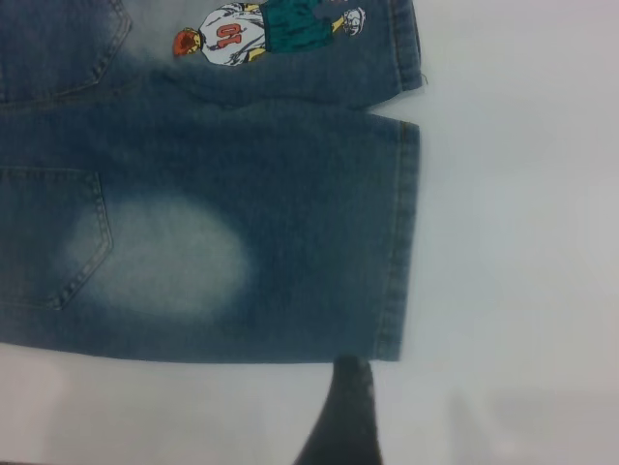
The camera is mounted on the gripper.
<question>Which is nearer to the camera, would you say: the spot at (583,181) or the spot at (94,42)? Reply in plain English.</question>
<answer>From the camera's viewpoint, the closer of the spot at (583,181) and the spot at (94,42) is the spot at (583,181).</answer>
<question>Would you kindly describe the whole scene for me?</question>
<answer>A pair of blue denim shorts lies flat on a pale surface, with pockets showing on the left and a colourful cartoon figure on the upper leg. The lower leg has a faded patch. A blurry dark shape pokes in from the bottom edge.</answer>
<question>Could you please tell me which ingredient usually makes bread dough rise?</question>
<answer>Yeast</answer>
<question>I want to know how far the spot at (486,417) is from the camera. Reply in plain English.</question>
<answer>The spot at (486,417) is at a depth of 40.5cm.</answer>
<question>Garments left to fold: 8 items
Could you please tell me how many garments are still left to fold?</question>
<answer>8 items</answer>
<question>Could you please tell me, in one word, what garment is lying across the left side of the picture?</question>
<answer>Shorts</answer>
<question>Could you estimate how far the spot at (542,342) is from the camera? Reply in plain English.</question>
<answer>By my estimate, the spot at (542,342) is 40.9cm from the camera.</answer>
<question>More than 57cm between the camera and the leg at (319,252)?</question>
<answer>no</answer>
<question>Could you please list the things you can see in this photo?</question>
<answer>Denim shorts, a pale surface, a blurry dark object</answer>
